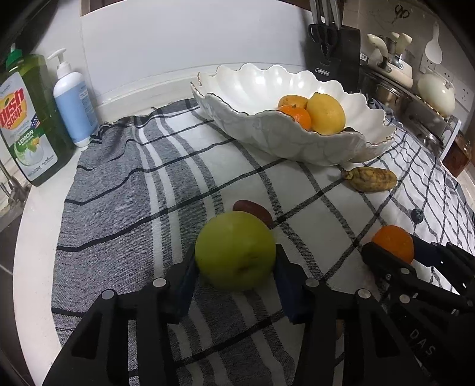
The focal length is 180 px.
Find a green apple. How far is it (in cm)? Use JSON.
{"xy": [234, 248], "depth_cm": 8.6}
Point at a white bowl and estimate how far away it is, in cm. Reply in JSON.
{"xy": [241, 99], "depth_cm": 27.4}
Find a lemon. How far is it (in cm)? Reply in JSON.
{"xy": [327, 114], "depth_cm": 19.2}
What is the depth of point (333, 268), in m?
0.12
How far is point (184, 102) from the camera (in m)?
0.28
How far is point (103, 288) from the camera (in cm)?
10.3
